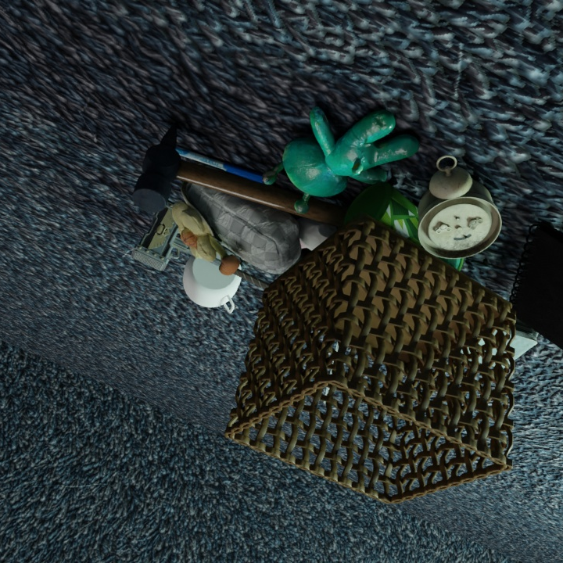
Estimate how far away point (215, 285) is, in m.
1.174
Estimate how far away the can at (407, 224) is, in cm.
89.3
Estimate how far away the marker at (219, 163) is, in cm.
95.3
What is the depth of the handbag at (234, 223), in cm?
97.5
